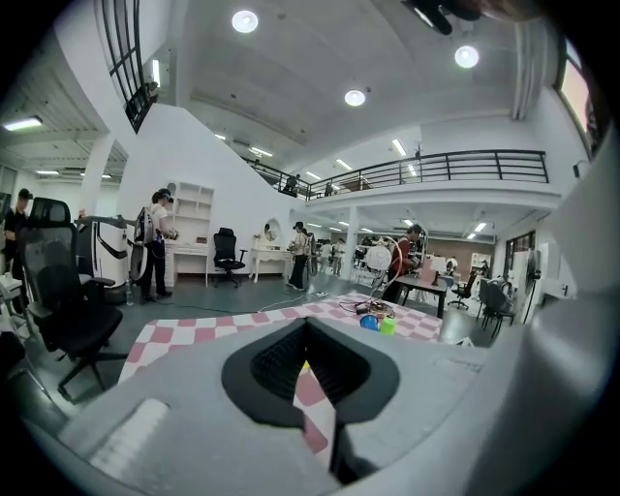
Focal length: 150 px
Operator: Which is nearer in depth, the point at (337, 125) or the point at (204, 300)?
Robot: The point at (204, 300).
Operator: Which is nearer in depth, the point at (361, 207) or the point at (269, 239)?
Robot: The point at (269, 239).
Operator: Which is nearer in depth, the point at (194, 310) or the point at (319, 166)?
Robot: The point at (194, 310).
